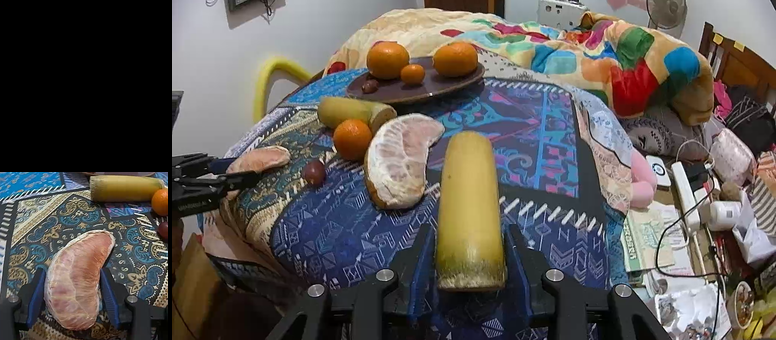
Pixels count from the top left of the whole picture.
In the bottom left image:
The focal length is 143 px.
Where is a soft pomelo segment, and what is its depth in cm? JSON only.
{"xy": [78, 276], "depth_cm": 10.5}
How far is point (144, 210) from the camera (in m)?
0.18
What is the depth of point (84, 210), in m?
0.18
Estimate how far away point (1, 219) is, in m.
0.19
